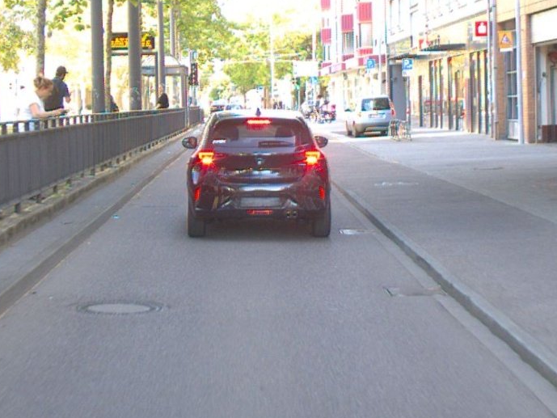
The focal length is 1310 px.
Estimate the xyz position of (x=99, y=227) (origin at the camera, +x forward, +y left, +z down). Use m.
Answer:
(16.06, 2.19, 0.22)

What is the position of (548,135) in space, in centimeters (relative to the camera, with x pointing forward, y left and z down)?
(4154, -860, -223)

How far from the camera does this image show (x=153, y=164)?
100 ft

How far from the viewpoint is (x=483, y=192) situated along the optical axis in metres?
20.7

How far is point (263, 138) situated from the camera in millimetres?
14873

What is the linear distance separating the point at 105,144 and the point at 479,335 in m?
14.4

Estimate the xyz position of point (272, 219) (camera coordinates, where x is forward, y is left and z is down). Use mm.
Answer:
(14463, 67, 103)

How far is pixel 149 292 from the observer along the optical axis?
11346 millimetres

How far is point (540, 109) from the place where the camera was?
41366 millimetres

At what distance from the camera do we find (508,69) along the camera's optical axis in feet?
149

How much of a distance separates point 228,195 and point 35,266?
10.3 ft

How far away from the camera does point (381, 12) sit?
76.1 m

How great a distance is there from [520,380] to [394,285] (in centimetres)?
391

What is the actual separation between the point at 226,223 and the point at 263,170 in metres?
0.70

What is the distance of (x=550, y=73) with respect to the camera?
41.6m

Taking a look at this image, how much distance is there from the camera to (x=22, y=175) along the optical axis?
47.4ft
